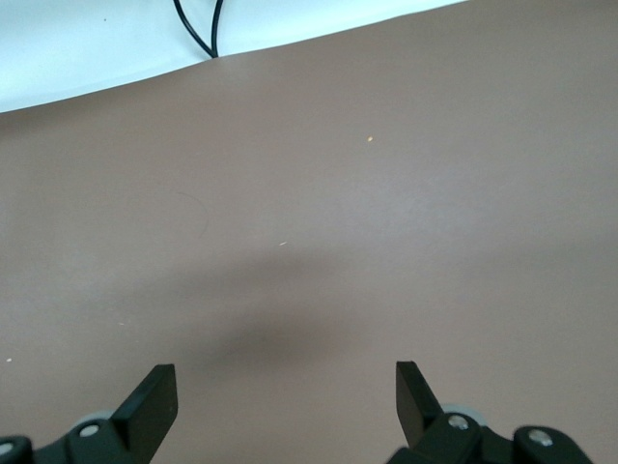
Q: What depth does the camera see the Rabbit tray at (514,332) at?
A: I don't see any Rabbit tray in this image.
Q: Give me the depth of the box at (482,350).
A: I can't find the box in this picture.
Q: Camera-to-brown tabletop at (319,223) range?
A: 411 mm
